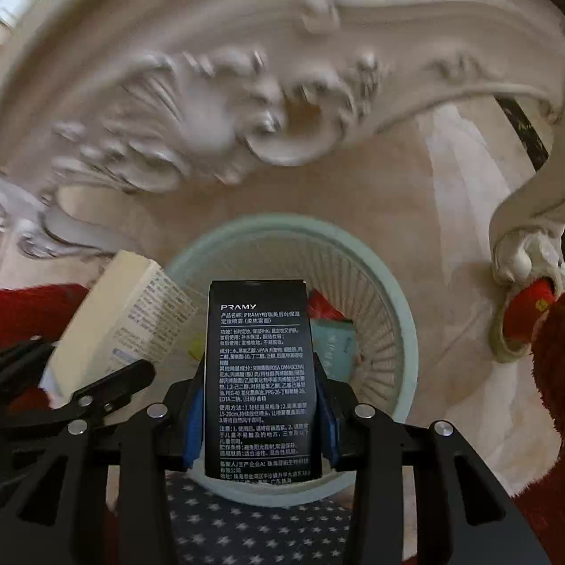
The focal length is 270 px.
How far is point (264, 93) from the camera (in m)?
0.128
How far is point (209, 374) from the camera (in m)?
0.093
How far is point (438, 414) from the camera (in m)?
0.321
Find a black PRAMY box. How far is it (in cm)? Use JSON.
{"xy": [260, 380], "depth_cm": 9.1}
